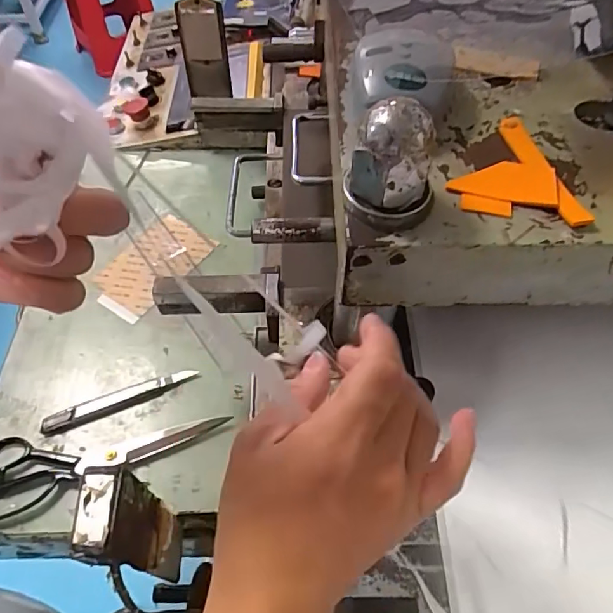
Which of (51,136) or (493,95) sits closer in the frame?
(51,136)

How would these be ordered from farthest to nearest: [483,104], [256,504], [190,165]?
[190,165]
[483,104]
[256,504]

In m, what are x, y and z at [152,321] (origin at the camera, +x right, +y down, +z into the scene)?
(-0.184, 0.018, 0.600)

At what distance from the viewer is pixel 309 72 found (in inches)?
25.35

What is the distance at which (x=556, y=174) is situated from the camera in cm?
30.9

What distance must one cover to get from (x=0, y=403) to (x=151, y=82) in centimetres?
62.0

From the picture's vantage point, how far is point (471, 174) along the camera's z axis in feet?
1.027

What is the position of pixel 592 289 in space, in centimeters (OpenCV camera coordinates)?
(18.1, -1.1, 31.9)

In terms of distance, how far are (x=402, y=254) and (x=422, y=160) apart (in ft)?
0.177

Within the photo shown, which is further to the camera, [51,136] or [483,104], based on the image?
[483,104]

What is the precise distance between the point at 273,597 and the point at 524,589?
0.206 meters

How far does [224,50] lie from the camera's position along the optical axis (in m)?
0.691

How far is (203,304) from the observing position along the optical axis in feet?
1.481

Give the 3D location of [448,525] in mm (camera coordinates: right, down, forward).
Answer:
(95, 146, 337)

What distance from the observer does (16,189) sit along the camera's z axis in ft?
0.526

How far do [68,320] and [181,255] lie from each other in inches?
6.30

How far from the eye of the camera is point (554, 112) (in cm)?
35.9

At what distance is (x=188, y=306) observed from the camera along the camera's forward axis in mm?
455

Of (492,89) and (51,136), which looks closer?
(51,136)

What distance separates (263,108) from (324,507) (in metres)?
0.513

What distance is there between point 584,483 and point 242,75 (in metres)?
0.770

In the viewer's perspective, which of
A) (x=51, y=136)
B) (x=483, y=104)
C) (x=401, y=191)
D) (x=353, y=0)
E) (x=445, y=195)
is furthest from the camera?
(x=353, y=0)

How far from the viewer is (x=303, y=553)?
0.656 feet
